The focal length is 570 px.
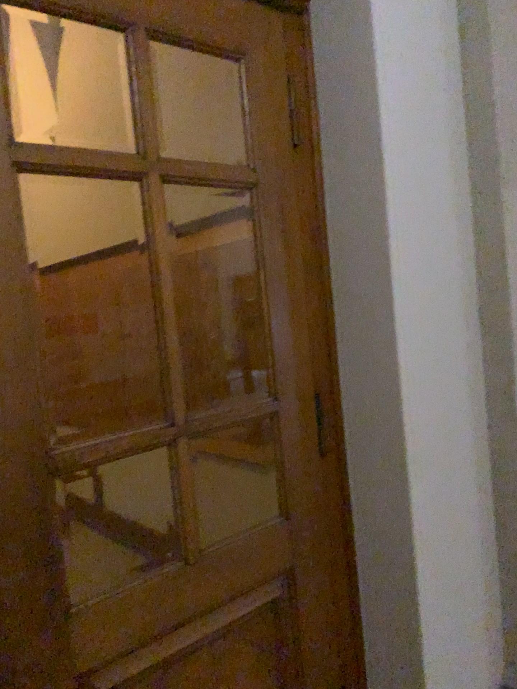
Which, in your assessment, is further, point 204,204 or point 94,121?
point 94,121

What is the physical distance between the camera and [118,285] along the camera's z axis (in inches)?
159

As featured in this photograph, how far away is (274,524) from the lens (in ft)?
5.83

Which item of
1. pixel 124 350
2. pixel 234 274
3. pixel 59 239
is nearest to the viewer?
pixel 234 274

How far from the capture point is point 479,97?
78.1 inches

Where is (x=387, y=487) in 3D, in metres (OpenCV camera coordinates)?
(0.42, 0.49, 1.85)

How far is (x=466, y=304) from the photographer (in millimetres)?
2047

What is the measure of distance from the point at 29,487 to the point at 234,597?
72 centimetres

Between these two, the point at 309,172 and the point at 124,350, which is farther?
the point at 124,350

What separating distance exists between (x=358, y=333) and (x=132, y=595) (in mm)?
1022

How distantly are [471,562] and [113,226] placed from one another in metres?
3.25

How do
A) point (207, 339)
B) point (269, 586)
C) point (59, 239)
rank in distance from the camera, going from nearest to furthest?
point (269, 586)
point (207, 339)
point (59, 239)

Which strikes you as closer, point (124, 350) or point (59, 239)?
point (124, 350)

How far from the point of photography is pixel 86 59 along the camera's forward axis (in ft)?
13.5

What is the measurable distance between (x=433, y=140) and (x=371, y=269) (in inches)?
20.7

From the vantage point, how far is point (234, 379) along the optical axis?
3.13 m

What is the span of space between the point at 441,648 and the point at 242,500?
1.52m

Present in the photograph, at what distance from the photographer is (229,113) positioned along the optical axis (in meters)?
3.00

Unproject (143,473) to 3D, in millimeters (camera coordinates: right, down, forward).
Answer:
(-855, 1020, 4258)

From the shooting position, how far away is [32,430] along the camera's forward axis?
1.28 metres

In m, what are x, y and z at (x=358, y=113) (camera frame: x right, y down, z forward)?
(0.31, -0.70, 1.78)

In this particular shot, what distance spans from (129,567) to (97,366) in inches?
58.8

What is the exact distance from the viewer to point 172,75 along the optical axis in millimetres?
3305
